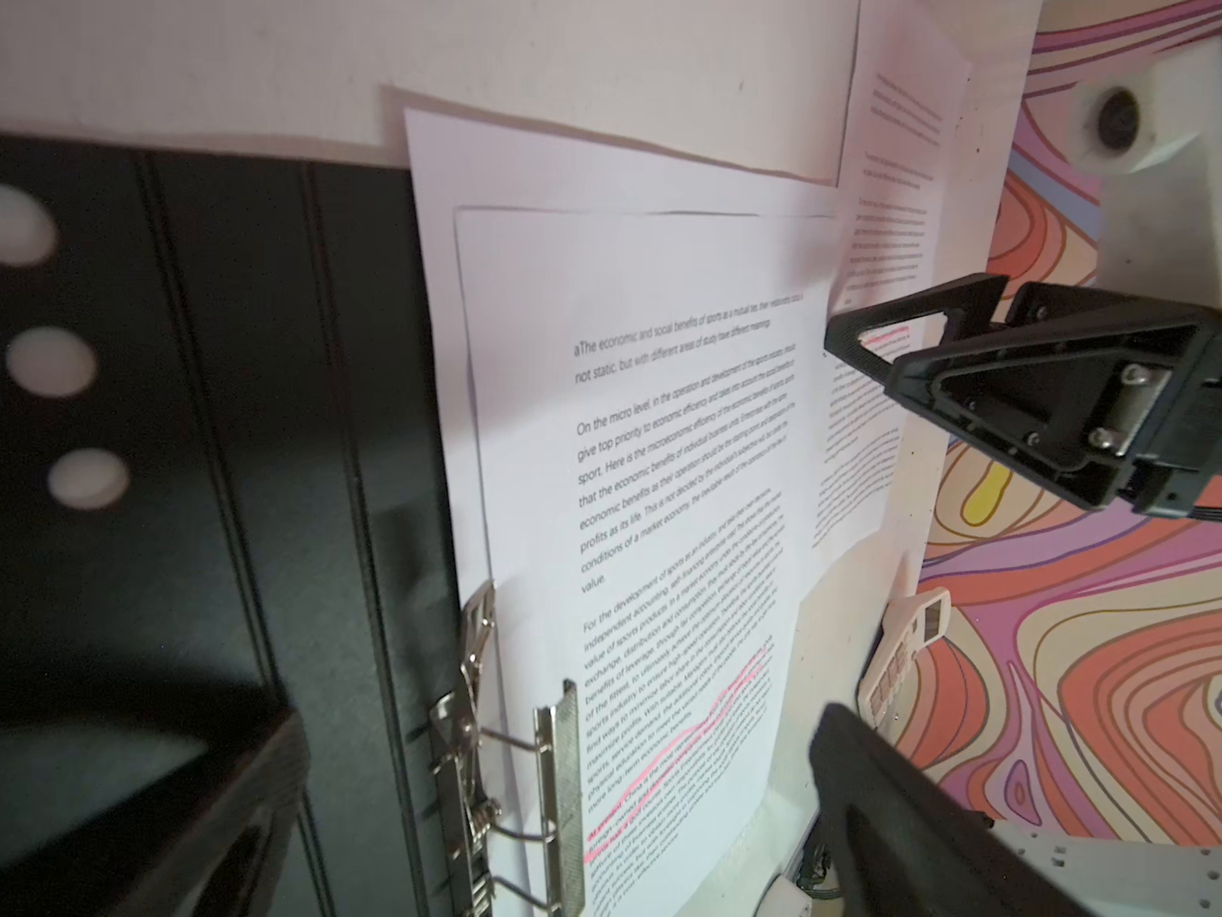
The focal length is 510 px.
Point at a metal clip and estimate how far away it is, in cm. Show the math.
Location: (471, 813)
Edge pixels: (434, 753), (578, 747)
Apparent size = √((578 − 434)² + (753 − 747)²) = 144 px
Physical size ≈ 3.4 cm
Depth = focal length × physical size / apparent size = 510 × 3.4 / 144 = 12.0 cm
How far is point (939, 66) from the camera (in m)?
0.30
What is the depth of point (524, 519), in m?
0.13
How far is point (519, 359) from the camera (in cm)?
11.7
